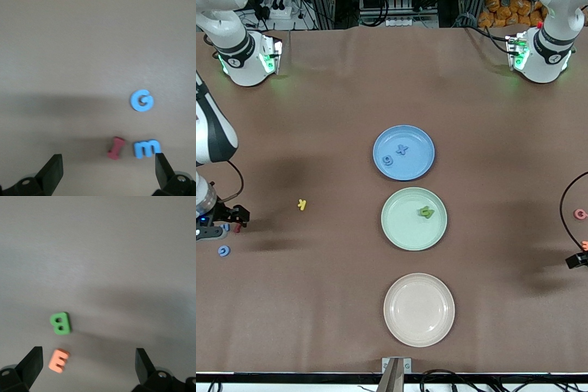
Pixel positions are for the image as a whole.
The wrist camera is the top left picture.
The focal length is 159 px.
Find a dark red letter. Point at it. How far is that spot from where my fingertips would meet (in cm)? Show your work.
Where the fingertips would meet: pixel (109, 156), depth: about 16.4 cm
Dark red letter: pixel (117, 148), depth: about 23.1 cm
Ahead = object depth - fingertip depth = 23.1 - 16.4 = 6.7 cm
Right of the fingertips: about 0.7 cm
Down from the fingertips: about 1.2 cm
Distance = sqrt(ahead^2 + right^2 + down^2) = sqrt(6.7^2 + 0.7^2 + 1.2^2) = 6.8 cm
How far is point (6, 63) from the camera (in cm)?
22.9
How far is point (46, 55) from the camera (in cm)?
23.1
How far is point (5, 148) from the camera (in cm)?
23.1
